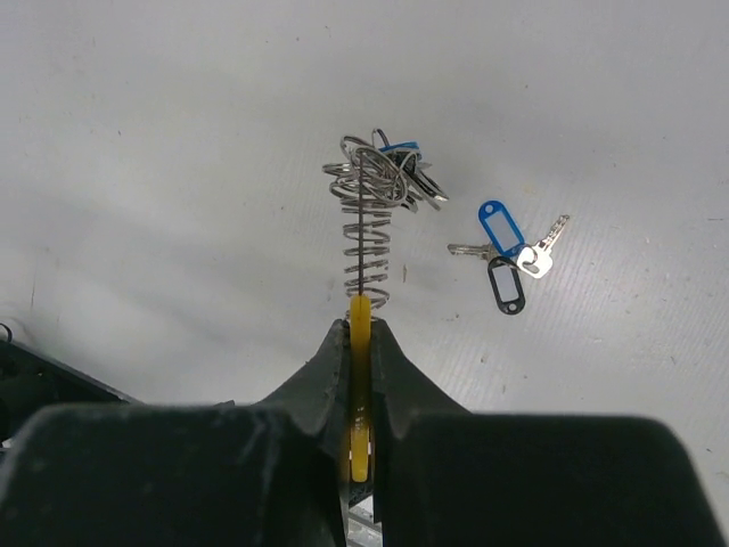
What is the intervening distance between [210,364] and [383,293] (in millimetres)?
200

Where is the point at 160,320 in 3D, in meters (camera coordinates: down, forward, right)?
(0.046, 0.462, -0.216)

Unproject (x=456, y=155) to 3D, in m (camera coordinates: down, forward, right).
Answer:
(-0.097, 0.357, 0.073)

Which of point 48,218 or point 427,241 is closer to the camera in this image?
point 427,241

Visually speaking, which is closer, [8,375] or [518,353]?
[518,353]

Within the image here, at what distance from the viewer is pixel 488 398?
377 mm

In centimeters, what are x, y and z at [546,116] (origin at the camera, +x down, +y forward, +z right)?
(-12.1, 33.4, 13.7)

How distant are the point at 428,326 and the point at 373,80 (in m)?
0.212

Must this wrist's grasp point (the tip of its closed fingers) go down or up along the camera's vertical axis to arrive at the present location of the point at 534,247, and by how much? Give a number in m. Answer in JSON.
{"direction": "up", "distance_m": 0.040}

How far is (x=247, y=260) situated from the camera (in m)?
0.422

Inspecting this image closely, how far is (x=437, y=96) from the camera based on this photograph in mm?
354

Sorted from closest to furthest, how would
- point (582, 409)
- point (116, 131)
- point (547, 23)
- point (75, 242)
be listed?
point (547, 23) < point (582, 409) < point (116, 131) < point (75, 242)

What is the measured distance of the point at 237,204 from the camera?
417 mm

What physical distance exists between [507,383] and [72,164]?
48.8cm

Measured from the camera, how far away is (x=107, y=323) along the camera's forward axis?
48.3 centimetres

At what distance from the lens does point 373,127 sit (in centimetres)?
37.2

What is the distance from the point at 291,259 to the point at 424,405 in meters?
0.342

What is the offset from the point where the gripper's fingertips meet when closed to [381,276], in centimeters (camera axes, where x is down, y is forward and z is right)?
(-1.8, 23.6, 1.4)

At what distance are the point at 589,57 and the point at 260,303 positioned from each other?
0.340 metres

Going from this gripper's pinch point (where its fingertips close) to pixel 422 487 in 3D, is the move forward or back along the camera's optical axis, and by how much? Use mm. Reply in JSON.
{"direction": "back", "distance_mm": 111}

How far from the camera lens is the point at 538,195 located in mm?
344

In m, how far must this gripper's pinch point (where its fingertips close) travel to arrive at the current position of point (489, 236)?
0.235

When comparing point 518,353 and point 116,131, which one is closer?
point 518,353

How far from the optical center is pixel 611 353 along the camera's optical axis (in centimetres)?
34.5

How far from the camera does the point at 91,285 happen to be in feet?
1.579

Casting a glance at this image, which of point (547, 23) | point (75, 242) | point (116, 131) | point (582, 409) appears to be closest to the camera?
point (547, 23)

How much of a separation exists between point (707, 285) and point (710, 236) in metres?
0.036
